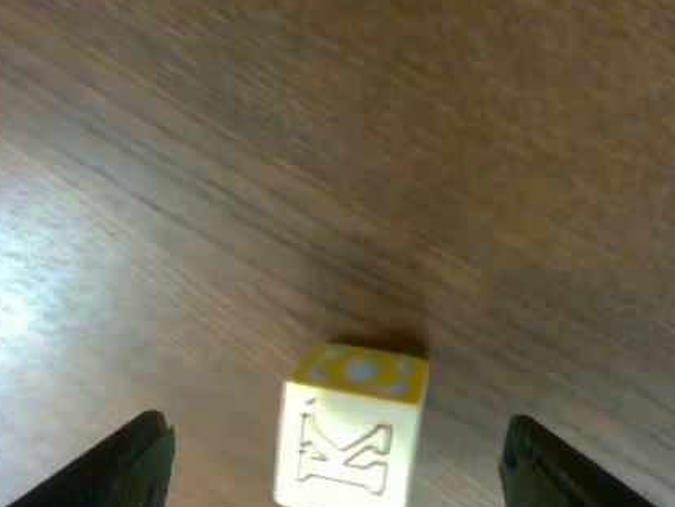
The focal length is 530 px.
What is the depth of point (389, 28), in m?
0.131
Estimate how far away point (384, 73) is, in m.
0.132
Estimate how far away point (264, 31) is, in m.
0.138
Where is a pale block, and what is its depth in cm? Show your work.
Position in the image: (355, 389)
Opposite edges: (281, 423), (415, 445)
Size in the image = sqrt((415 - 281)**2 + (445 - 423)**2) = 136 px
Physical size ~ 3.0 cm
Distance = focal length * physical size / size in the image = 530 * 3.0 / 136 = 11.7 cm
